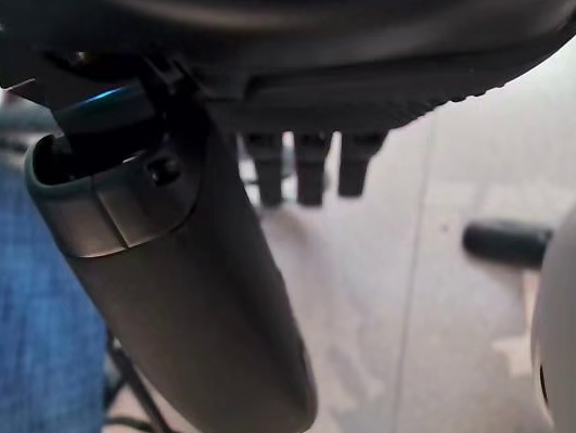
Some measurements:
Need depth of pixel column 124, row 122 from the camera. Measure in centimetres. It's about 5.5 cm away.
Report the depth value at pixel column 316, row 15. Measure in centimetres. Close to 4.5 cm.
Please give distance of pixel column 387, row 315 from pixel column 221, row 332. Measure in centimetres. I get 60.3 cm.
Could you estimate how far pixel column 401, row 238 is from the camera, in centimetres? 61.2 cm or so.
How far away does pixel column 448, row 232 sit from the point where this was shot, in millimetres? Looks like 588 mm.
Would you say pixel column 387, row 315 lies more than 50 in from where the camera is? no
